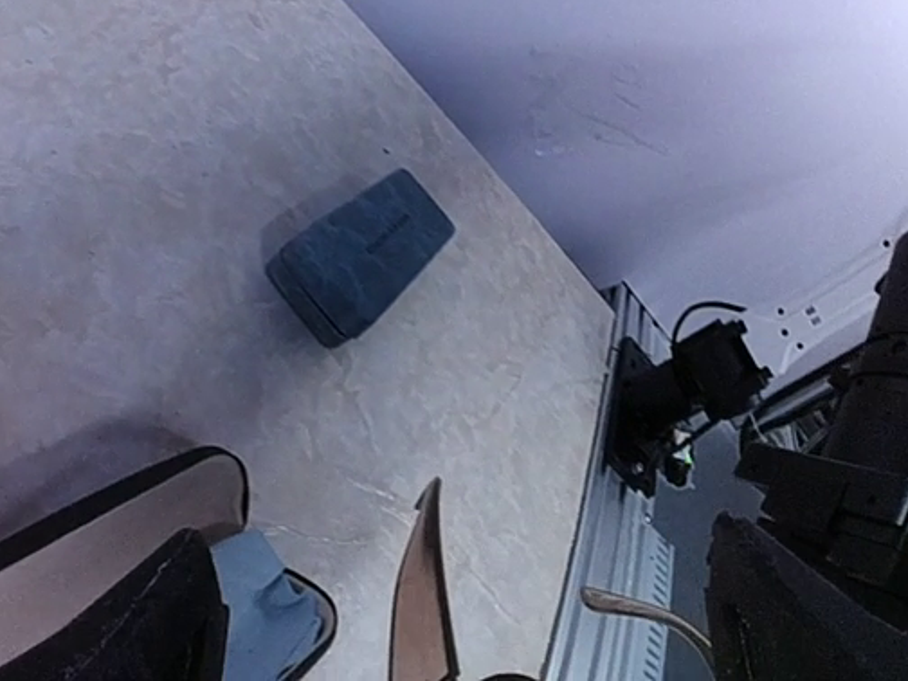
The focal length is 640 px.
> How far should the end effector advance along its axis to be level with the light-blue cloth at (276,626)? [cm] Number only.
6.9
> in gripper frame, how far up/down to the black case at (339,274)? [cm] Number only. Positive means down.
8.4
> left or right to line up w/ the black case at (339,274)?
left
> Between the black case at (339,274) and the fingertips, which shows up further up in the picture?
the black case at (339,274)
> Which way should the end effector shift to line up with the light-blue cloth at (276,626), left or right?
left
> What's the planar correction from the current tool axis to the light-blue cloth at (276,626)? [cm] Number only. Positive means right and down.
(-7.4, 14.6)
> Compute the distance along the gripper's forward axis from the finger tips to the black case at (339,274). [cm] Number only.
25.5
